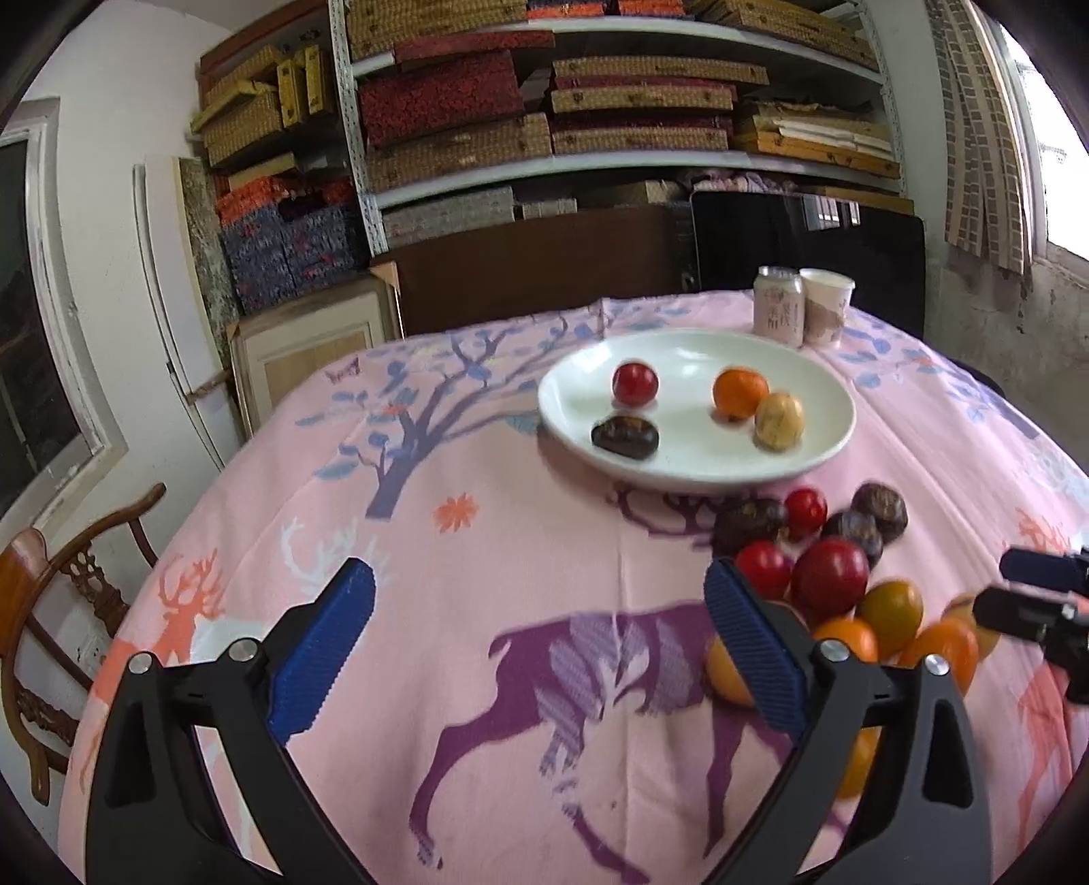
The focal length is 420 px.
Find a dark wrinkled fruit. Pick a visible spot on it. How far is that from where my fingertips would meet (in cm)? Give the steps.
Where the fingertips would meet: pixel (537, 558), depth ≈ 13.1 cm
Dark wrinkled fruit: pixel (621, 434), depth ≈ 27.5 cm
Forward = object depth − fingertip depth = 27.5 − 13.1 = 14.4 cm
Right of the fingertips ≈ 5.5 cm
Down from the fingertips ≈ -4.4 cm
Distance = √(forward² + right² + down²) = √(14.4² + 5.5² + (-4.4)²) = 16.0 cm
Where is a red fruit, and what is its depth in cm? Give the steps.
Position in the image: (633, 379)
Edges: (612, 384), (658, 384)
Size in the image = 658 − 612 = 46 px
Real size ≈ 3.8 cm
Distance = focal length × real size / size in the image = 420 × 3.8 / 46 = 34.7 cm
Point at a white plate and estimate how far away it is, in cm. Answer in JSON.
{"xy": [701, 456], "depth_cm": 27.8}
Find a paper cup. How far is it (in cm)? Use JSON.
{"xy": [830, 290], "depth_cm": 37.2}
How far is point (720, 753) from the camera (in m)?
0.12
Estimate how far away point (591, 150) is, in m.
0.96
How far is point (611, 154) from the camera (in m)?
0.97
